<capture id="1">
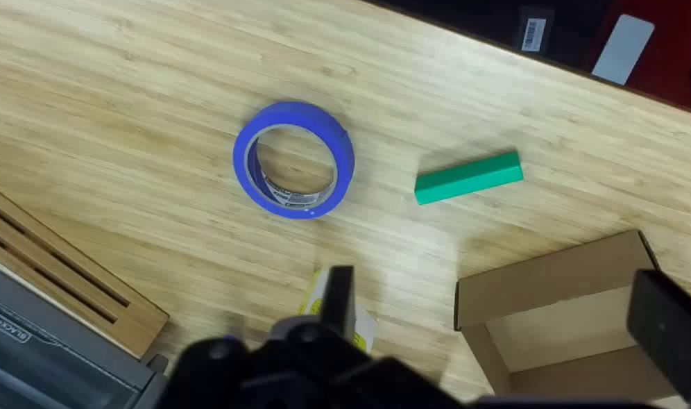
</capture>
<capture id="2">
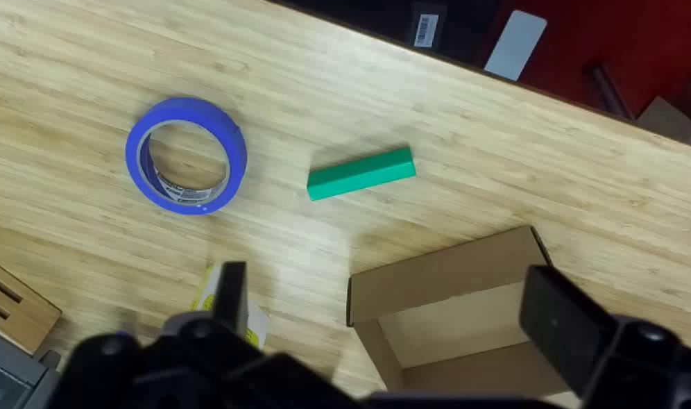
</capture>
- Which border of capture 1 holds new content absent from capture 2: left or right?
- left
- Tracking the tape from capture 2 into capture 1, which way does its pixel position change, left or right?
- right
